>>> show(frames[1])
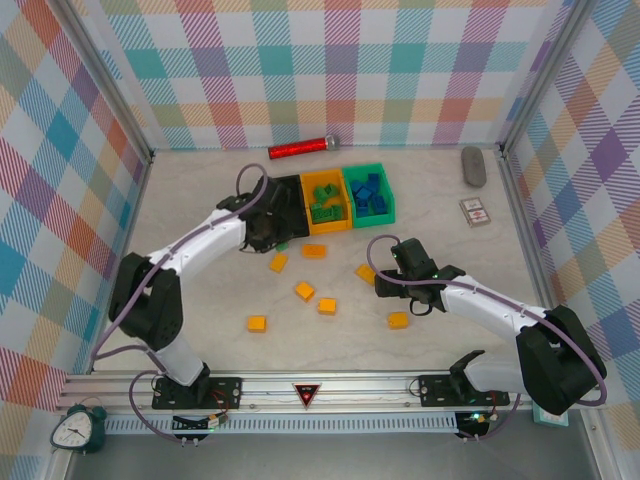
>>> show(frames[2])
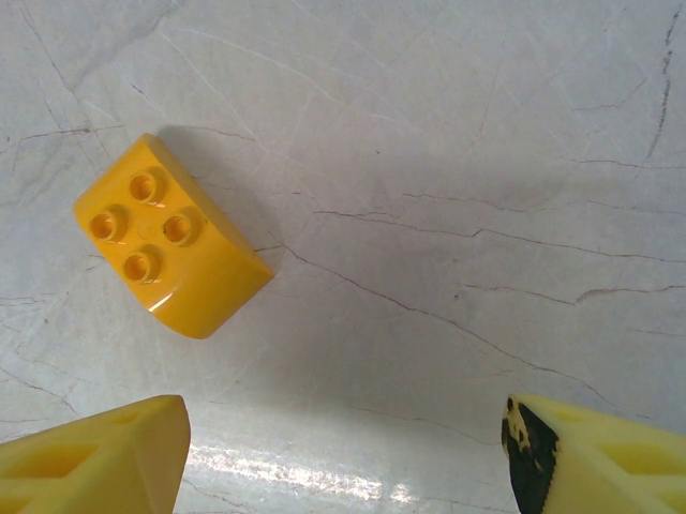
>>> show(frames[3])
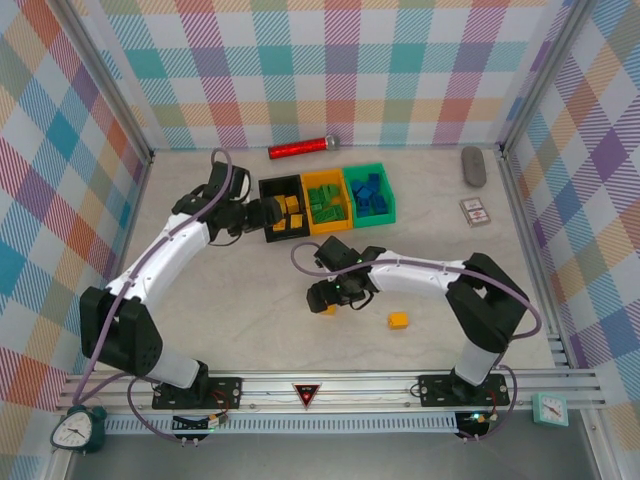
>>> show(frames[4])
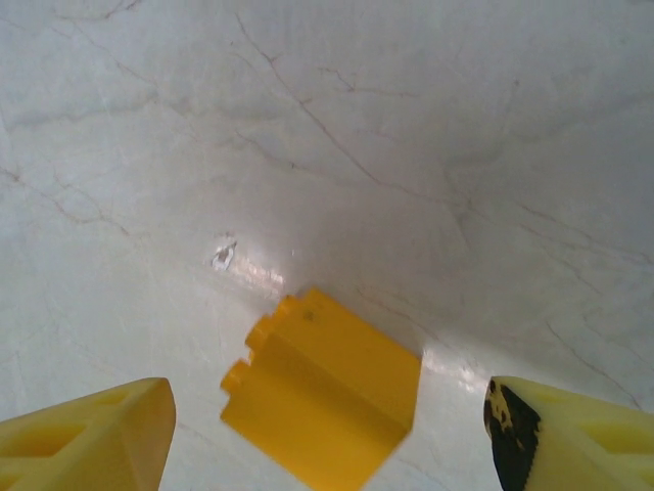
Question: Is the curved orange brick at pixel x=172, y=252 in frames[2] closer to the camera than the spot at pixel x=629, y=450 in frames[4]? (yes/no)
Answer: no

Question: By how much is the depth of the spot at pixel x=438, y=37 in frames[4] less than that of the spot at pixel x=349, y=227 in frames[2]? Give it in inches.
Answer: 1.4 inches

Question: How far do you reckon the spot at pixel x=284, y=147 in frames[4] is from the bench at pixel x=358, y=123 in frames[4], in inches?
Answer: 0.9 inches

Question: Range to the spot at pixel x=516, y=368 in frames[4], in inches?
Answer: 4.3 inches

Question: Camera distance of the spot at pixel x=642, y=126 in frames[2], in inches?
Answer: 4.8 inches

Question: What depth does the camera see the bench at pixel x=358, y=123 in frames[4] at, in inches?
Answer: 4.2 inches

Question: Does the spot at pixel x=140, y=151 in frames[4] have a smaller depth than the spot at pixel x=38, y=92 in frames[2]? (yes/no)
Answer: yes

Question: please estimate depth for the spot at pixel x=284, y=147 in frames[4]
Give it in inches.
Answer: 4.5 inches

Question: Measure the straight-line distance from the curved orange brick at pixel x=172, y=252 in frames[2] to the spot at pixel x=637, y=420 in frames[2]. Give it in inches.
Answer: 5.5 inches

